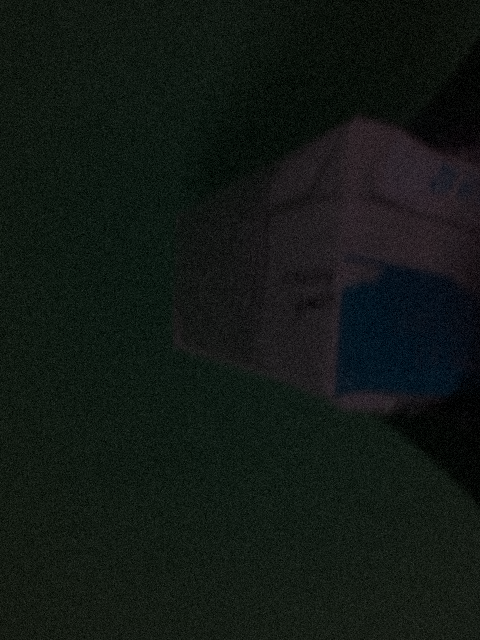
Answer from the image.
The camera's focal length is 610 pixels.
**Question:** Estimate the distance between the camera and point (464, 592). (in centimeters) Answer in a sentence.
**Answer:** That's 28.6 centimetres.

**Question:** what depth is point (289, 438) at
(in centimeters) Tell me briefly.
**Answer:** Depth: 26.9 centimetres.

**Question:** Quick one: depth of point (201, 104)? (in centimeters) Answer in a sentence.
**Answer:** It's 26.9 centimetres away.

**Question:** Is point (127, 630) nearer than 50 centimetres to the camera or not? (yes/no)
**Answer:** yes

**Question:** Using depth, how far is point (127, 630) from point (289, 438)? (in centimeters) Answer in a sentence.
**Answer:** It comes to 10.4 centimetres.

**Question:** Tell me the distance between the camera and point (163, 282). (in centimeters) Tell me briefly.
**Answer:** Depth: 26.3 centimetres.

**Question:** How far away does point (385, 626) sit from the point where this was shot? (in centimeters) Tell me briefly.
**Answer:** About 27.8 centimetres.

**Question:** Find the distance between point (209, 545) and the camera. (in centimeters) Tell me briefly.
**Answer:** About 26.4 centimetres from the camera.

